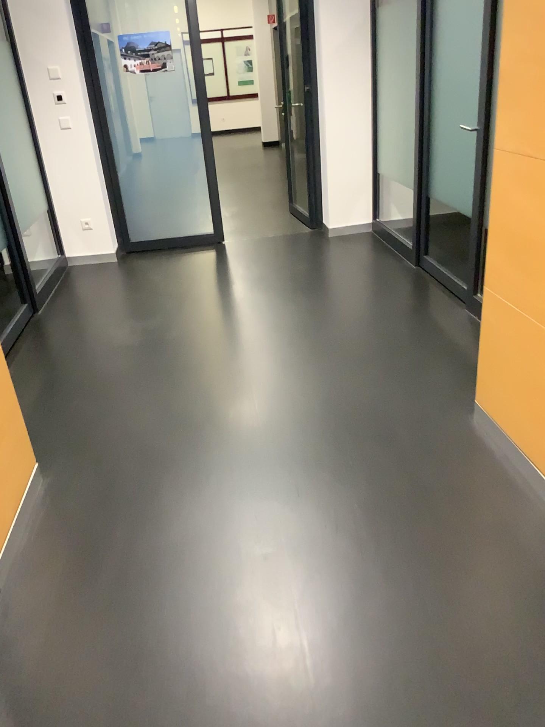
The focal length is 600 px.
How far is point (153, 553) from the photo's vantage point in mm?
1966

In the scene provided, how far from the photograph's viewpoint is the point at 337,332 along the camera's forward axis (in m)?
3.44

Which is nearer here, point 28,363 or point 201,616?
point 201,616

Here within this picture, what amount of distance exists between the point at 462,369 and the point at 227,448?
1228mm

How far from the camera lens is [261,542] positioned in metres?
1.97

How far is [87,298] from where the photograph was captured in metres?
4.40

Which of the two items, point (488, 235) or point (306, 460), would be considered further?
point (306, 460)

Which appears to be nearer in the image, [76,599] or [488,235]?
[76,599]

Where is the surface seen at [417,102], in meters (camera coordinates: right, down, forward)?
(0.96, -1.67, 3.97)

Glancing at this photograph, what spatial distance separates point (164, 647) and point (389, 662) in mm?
599

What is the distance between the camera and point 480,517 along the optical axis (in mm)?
1999

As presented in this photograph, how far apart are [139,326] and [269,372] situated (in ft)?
3.77

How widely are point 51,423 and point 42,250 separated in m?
2.63

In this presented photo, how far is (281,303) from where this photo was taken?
3941mm

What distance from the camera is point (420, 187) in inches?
165

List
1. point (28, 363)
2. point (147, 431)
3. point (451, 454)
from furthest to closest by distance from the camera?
point (28, 363)
point (147, 431)
point (451, 454)

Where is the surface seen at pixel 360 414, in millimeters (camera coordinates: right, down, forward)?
(390, 258, 2631)

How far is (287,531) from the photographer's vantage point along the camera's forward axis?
2008mm

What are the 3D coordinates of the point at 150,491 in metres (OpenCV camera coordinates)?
(-0.46, 0.51, 2.27)

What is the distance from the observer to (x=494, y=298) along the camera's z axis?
2.21 metres

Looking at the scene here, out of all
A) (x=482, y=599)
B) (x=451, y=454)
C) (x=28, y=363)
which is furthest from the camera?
(x=28, y=363)

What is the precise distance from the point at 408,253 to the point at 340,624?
3304 millimetres

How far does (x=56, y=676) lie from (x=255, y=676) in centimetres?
53
